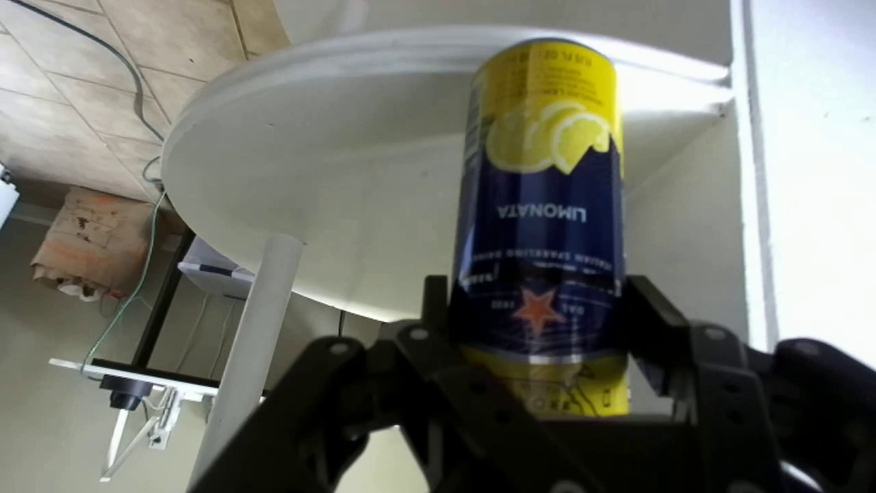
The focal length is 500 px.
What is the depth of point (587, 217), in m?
0.15
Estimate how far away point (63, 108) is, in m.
1.63
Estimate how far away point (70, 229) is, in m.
2.20
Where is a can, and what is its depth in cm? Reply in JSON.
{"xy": [543, 185], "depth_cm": 14.9}
